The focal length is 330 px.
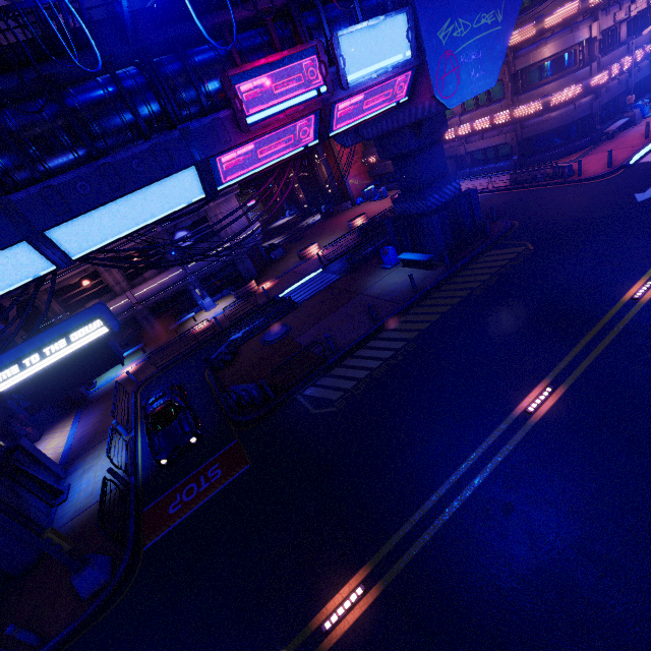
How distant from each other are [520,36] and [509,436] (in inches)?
1101

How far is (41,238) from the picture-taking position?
8828mm

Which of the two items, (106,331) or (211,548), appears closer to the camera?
(106,331)

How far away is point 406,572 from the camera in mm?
7367

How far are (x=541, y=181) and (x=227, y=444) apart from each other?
26.6 metres

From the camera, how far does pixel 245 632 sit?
25.1ft

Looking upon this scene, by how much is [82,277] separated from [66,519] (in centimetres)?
1964

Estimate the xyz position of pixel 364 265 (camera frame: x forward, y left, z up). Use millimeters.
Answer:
(23609, -2841, 4316)

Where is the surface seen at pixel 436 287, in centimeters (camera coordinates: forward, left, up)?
(1733, -593, 203)

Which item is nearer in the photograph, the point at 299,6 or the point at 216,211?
the point at 299,6

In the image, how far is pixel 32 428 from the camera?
21.3 m

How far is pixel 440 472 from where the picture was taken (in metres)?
8.95

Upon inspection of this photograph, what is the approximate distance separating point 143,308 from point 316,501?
2535 cm

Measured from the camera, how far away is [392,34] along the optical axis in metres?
11.8

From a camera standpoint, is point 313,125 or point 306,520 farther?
point 313,125

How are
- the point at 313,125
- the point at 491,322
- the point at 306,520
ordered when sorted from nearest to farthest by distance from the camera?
1. the point at 306,520
2. the point at 313,125
3. the point at 491,322

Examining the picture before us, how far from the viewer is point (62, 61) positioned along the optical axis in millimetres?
8000

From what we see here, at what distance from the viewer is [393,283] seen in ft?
63.6

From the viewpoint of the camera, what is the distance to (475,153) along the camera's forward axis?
1214 inches

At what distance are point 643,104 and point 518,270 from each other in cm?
2332

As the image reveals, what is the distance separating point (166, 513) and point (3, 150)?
39.2ft

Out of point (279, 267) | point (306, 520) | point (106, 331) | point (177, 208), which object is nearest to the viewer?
point (106, 331)

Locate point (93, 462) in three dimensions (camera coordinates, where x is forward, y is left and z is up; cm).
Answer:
(1628, 1163, -684)
